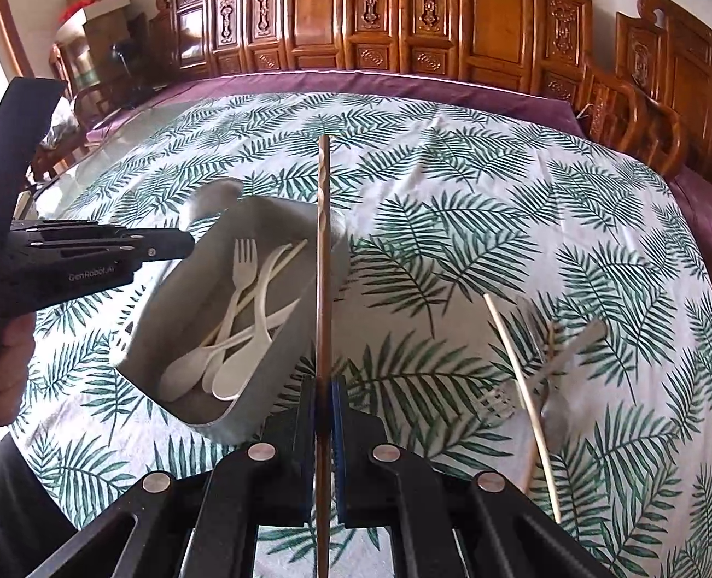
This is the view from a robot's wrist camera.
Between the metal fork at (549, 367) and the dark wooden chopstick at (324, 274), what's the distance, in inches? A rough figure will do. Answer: About 8 in.
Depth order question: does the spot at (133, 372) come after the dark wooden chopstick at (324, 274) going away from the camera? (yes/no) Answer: yes
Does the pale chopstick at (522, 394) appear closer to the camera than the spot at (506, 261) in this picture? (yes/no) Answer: yes
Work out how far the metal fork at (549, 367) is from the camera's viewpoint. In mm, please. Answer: Estimated at 240 mm.
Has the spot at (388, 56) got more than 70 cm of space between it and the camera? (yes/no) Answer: yes
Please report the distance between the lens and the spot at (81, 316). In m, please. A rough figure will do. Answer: The depth is 0.30 m.
